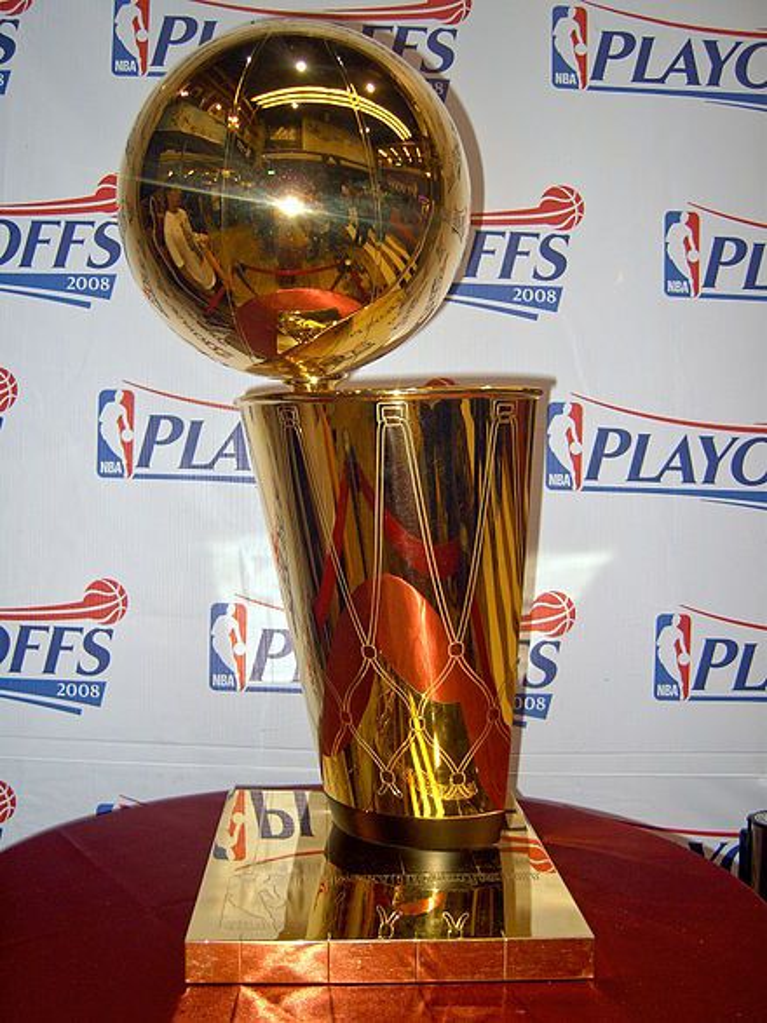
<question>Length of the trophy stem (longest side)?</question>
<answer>30.0 centimeters</answer>
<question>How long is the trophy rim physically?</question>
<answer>19.4 centimeters</answer>
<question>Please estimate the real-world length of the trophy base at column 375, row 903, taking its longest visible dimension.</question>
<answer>24.0 centimeters</answer>
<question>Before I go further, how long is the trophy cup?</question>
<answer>62.0 centimeters</answer>
